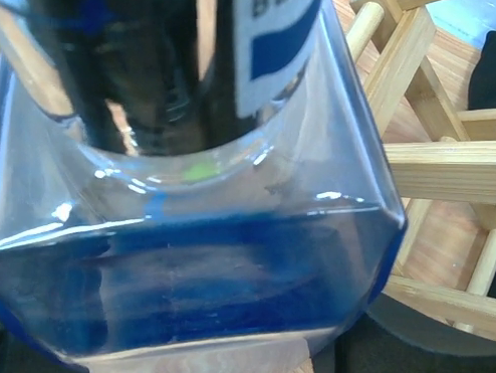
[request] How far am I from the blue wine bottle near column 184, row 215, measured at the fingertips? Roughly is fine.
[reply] around 9cm
